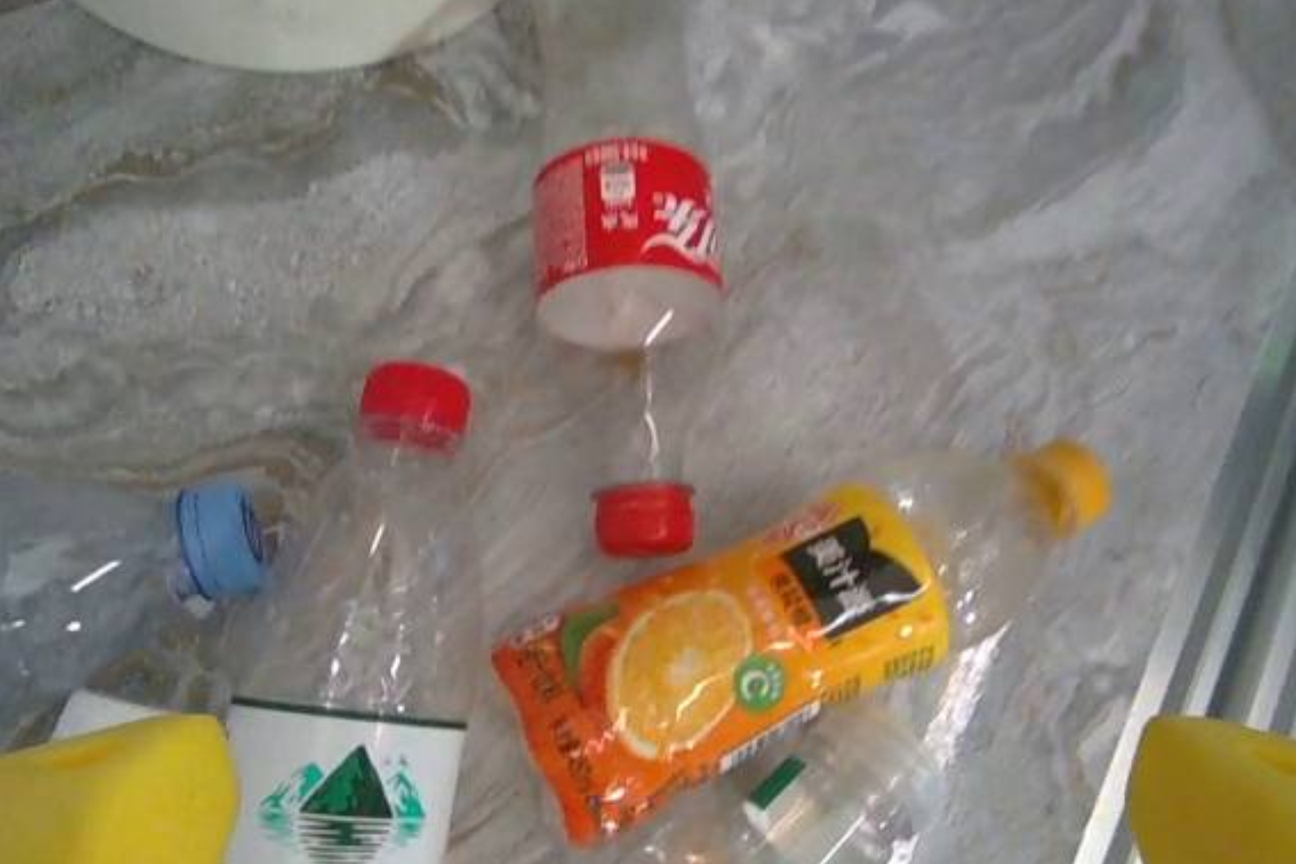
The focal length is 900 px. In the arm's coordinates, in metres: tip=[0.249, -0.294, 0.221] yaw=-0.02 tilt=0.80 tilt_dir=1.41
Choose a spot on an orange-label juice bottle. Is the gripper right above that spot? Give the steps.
Orange-label juice bottle: pixel (725, 659)
Going straight down, the gripper lands at: (597, 761)
Error right in the image ≈ 0.033 m
Error up in the image ≈ 0.026 m
Image right, in the arm's axes = (cos(yaw), sin(yaw)) = (cos(-0.02), sin(-0.02)) = (1.000, -0.020)
Image up, in the arm's axes = (-sin(yaw), cos(yaw)) = (0.020, 1.000)
Move = error right × image right + error up × image up = 0.033 × (1.000, -0.020) + 0.026 × (0.020, 1.000) = (0.034, 0.025) m
New position = tip + move = (0.249, -0.294) + (0.034, 0.025) = (0.283, -0.269) m
Distance to move = √(0.034² + 0.025²) = 0.042 m
Lined up (within 0.02 m)? 0.042 ≥ 0.02, so no
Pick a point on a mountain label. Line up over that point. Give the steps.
Mountain label: pixel (348, 798)
Going straight down, the gripper lands at: (597, 761)
Error right in the image ≈ -0.059 m
Error up in the image ≈ -0.009 m
Image right, in the arm's axes = (cos(yaw), sin(yaw)) = (cos(-0.02), sin(-0.02)) = (1.000, -0.020)
Image up, in the arm's axes = (-sin(yaw), cos(yaw)) = (0.020, 1.000)
Move = error right × image right + error up × image up = -0.059 × (1.000, -0.020) + (-0.009) × (0.020, 1.000) = (-0.059, -0.008) m
New position = tip + move = (0.249, -0.294) + (-0.059, -0.008) = (0.190, -0.302) m
Distance to move = √((-0.059)² + (-0.008)²) = 0.060 m
Already lined up (within 0.02 m)? 0.060 ≥ 0.02, so no
